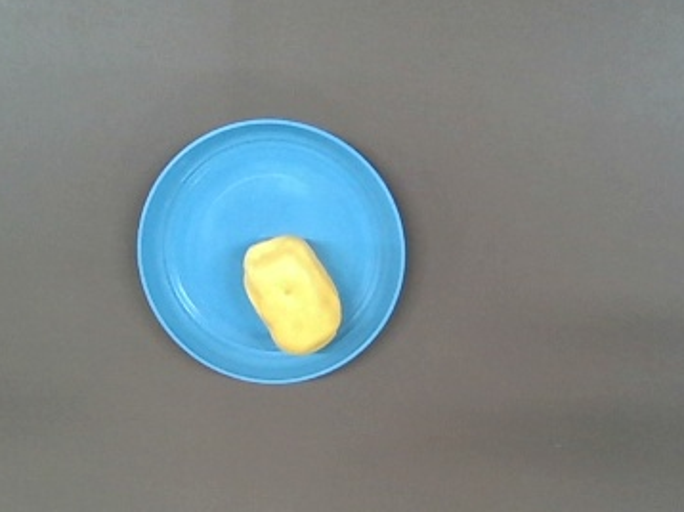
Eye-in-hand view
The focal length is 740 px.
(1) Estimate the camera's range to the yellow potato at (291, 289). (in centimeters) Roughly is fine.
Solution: 53
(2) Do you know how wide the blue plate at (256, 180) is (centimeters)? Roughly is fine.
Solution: 20
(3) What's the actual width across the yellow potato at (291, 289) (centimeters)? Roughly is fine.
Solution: 6
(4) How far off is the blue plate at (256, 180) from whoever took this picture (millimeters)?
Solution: 555
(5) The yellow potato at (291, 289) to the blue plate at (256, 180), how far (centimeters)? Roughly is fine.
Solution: 9
